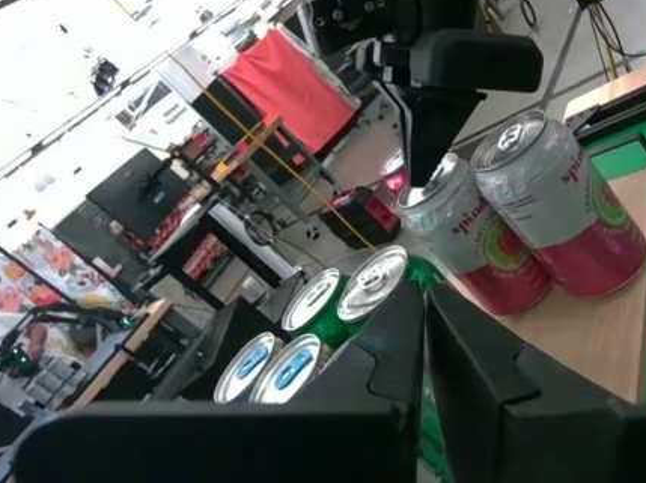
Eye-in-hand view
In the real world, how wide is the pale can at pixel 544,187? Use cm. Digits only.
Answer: 5.9
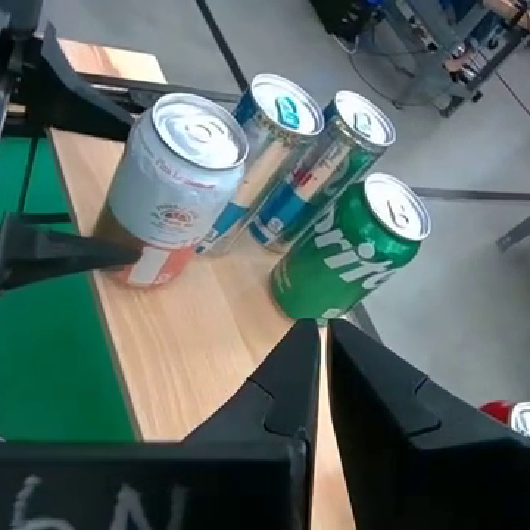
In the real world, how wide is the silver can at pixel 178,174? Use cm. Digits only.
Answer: 5.8
